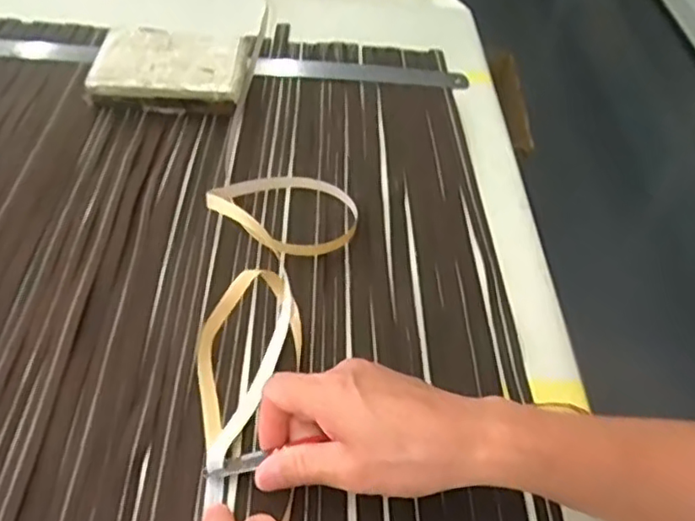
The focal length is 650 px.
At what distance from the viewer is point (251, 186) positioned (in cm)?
55.1

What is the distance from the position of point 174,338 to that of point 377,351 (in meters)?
0.139

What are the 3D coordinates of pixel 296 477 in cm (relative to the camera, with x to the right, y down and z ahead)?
(-2.7, 11.7, 35.2)

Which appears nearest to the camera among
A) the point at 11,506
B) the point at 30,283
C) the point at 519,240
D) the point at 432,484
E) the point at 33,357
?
the point at 432,484

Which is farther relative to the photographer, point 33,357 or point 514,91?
point 514,91

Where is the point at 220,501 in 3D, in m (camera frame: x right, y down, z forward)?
(-0.071, 0.134, 0.365)

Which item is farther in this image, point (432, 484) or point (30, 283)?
point (30, 283)

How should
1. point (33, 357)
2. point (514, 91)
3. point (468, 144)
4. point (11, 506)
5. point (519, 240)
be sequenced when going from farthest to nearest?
point (514, 91)
point (468, 144)
point (519, 240)
point (33, 357)
point (11, 506)

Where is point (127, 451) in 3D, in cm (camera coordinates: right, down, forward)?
(-13.0, 11.3, 38.7)

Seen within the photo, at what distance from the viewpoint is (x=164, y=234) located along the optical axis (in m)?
0.514

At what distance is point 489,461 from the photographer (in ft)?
1.059

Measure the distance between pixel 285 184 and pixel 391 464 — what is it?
301 mm

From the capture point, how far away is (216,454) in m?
0.383

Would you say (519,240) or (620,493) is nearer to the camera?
(620,493)

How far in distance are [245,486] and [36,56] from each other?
0.530 m

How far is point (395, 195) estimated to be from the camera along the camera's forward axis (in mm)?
566

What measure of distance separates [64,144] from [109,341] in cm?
23.0

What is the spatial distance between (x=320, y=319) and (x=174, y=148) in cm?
23.6

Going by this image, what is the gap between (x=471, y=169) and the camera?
598 millimetres

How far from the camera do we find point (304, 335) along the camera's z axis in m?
0.452

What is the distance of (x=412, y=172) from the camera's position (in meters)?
0.588

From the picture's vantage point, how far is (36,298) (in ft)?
1.507

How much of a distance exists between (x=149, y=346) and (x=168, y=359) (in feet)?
0.056
